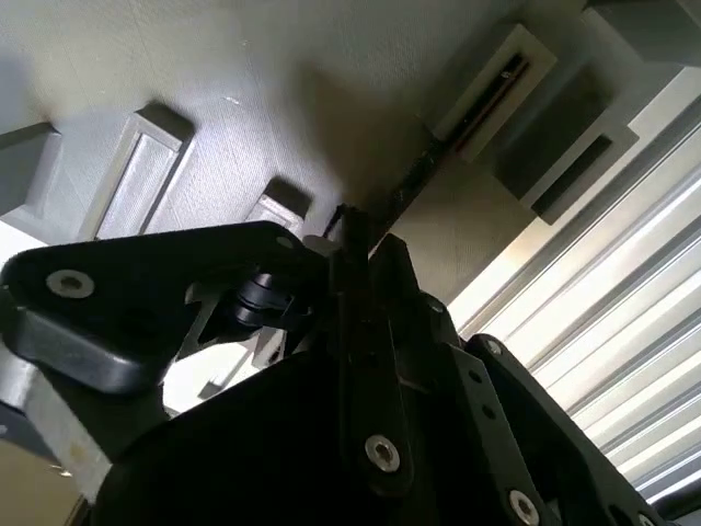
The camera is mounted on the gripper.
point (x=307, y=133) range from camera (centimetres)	14.6
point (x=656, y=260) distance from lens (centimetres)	17.8
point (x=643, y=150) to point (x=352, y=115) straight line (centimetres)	10.7
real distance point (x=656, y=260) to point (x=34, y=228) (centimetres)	24.8
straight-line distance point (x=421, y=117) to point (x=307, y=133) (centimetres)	3.8
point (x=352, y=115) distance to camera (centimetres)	14.3
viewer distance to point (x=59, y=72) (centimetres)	13.7
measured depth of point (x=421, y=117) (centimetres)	14.4
